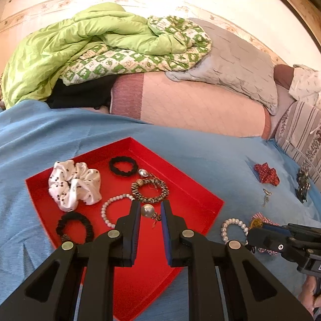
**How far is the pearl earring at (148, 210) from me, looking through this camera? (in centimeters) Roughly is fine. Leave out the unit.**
13

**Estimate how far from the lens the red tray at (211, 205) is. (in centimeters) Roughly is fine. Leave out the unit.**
26

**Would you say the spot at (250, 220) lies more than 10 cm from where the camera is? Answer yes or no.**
Yes

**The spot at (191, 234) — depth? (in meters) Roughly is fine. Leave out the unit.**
0.08

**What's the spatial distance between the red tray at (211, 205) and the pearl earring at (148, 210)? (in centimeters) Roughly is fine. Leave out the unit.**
17

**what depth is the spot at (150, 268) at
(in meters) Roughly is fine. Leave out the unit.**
0.16

